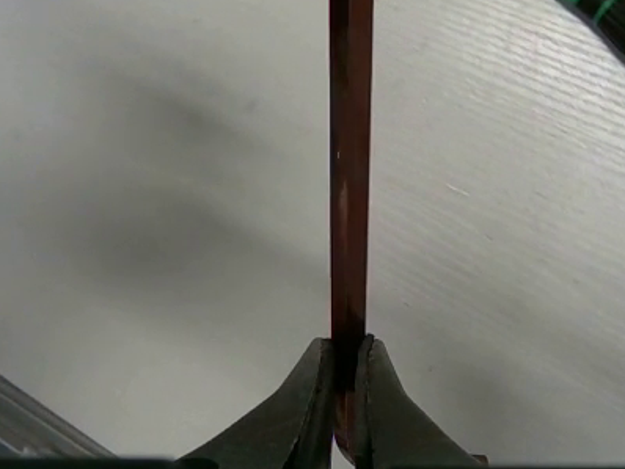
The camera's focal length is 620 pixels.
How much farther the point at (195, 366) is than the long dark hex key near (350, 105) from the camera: 7.7 inches.
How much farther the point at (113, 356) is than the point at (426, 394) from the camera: 2.8 inches.
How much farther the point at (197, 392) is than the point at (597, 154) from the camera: 3.3 inches.
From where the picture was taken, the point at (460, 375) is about 10.1 inches away.
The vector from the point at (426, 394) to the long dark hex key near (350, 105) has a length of 7.0 inches.
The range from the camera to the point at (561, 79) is 9.3 inches.
